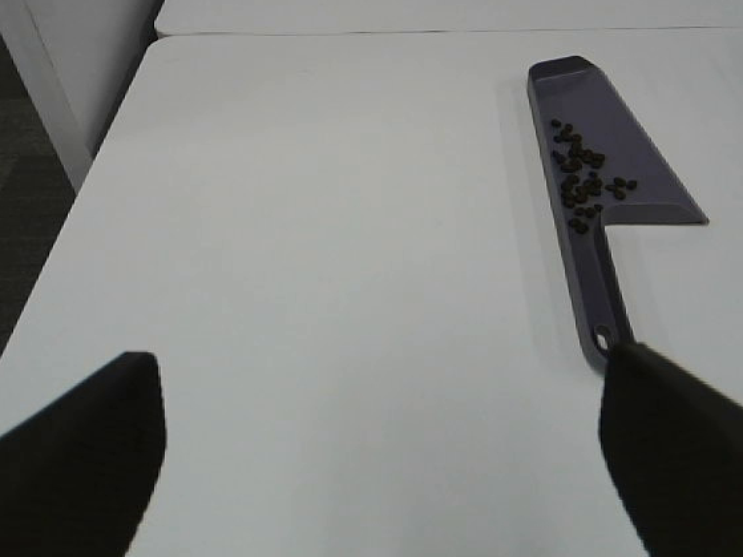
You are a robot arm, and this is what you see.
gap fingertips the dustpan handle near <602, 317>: 35.7 cm
